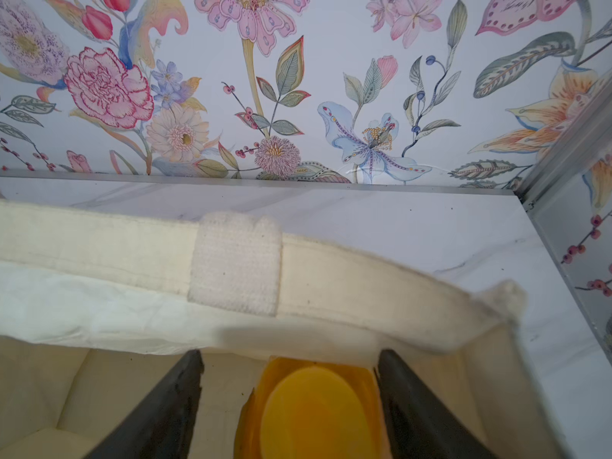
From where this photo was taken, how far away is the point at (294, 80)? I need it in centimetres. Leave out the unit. 38.5
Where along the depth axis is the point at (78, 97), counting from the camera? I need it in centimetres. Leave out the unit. 41.3
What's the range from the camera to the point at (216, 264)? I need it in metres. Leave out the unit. 0.096
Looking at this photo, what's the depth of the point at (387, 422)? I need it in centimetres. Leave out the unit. 9.2
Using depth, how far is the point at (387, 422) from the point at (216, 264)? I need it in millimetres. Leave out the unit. 79
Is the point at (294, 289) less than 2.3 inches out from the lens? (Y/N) N.
